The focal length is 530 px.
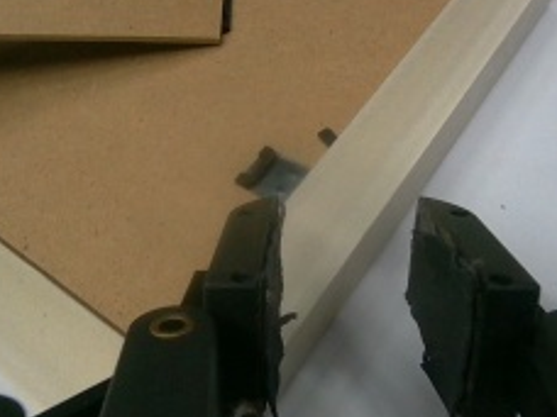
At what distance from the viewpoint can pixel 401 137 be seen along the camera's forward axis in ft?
0.44

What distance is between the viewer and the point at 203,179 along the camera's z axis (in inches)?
5.88

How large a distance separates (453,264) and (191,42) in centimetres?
13.5

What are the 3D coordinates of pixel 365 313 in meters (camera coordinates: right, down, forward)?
(0.022, 0.027, 0.135)

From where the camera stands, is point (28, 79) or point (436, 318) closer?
point (436, 318)

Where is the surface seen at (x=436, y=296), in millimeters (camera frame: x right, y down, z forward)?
(26, 14, 85)

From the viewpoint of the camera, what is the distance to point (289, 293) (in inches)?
4.17

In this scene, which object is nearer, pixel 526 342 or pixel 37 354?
pixel 526 342

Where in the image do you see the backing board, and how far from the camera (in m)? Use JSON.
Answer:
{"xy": [130, 157], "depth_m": 0.163}

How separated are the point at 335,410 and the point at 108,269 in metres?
0.06

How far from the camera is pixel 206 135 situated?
162 mm

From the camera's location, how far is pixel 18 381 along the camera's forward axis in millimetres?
100

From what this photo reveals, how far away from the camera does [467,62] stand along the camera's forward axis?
0.15 metres

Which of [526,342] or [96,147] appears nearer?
[526,342]

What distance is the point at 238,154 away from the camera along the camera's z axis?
0.505ft

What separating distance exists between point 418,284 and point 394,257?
0.04 m

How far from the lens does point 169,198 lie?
0.14 m

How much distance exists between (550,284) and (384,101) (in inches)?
2.55
